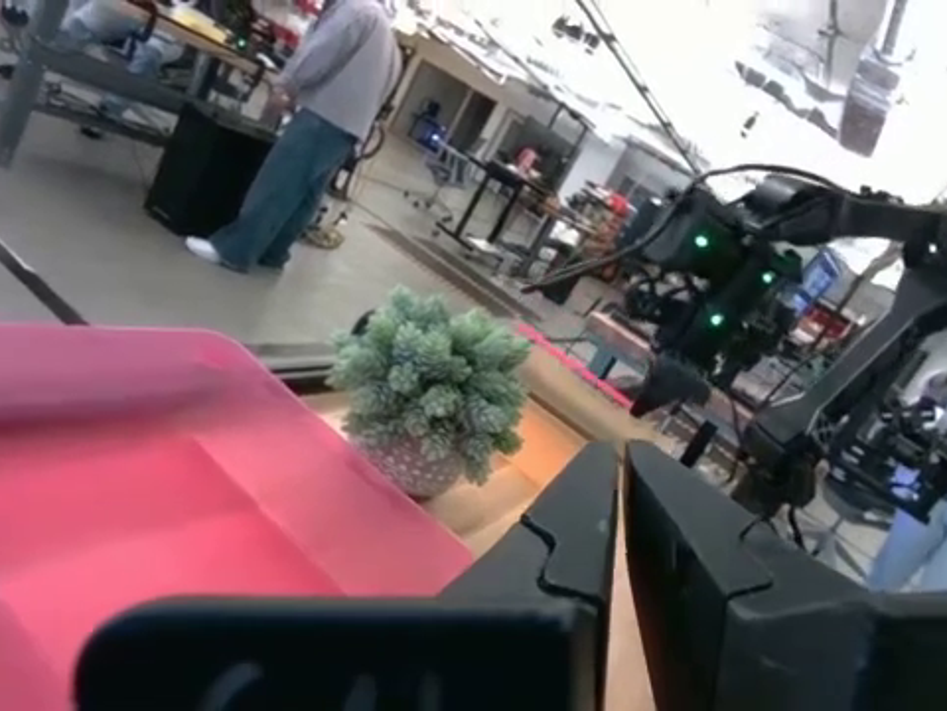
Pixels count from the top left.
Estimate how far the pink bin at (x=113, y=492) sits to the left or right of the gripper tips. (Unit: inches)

For the pink bin at (x=113, y=492): 9.9 inches left.

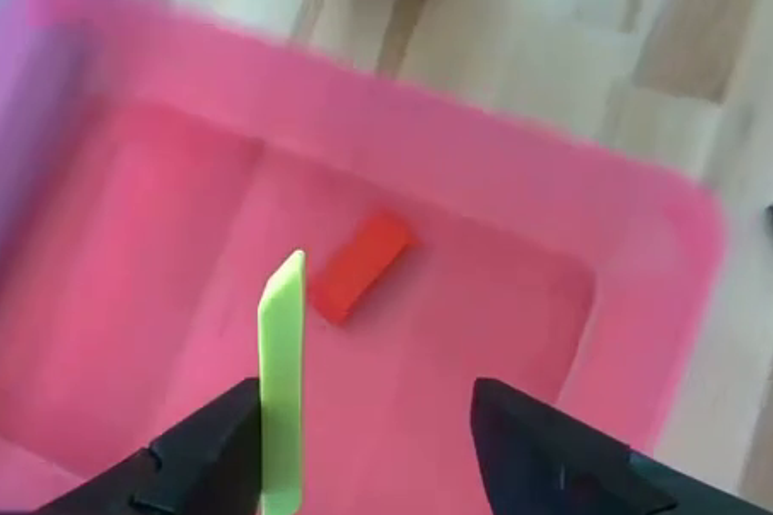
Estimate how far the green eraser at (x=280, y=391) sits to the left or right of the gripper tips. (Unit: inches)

For the green eraser at (x=280, y=391): 0.7 inches left.

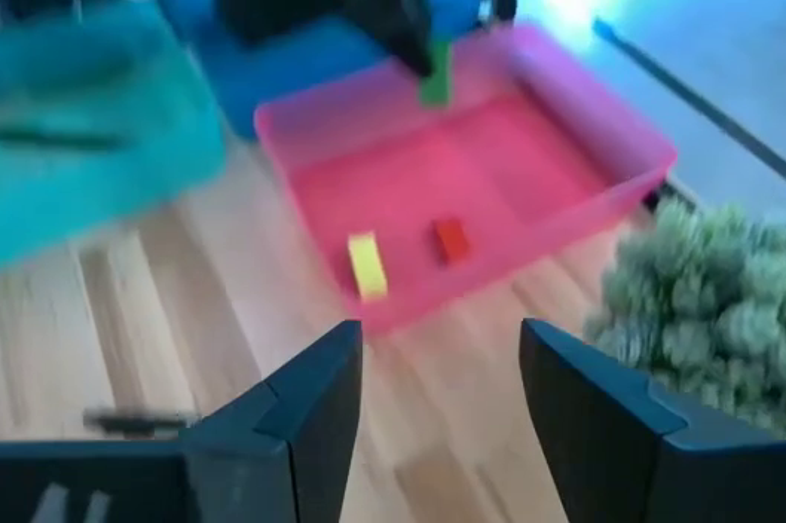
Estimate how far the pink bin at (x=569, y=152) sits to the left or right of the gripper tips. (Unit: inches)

For the pink bin at (x=569, y=152): 5.3 inches right.

